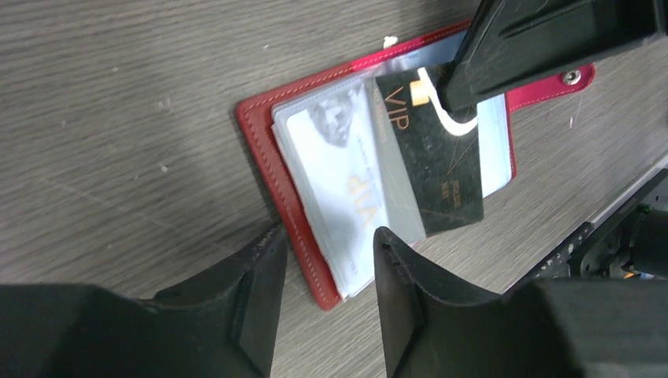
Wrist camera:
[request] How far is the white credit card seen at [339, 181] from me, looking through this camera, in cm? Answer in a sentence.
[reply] The white credit card seen at [339, 181] has a depth from the camera of 15.5 centimeters.
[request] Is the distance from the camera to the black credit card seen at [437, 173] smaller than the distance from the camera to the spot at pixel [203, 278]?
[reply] no
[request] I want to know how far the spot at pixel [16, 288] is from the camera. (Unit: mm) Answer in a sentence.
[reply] Measured from the camera, the spot at pixel [16, 288] is 35 millimeters away.
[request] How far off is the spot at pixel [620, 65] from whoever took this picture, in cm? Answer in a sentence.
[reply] The camera is separated from the spot at pixel [620, 65] by 28.4 centimeters.
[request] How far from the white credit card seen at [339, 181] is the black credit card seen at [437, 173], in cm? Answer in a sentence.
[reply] The distance separating the black credit card seen at [437, 173] and the white credit card seen at [339, 181] is roughly 5.2 centimeters.
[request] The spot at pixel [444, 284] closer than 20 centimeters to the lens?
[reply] yes
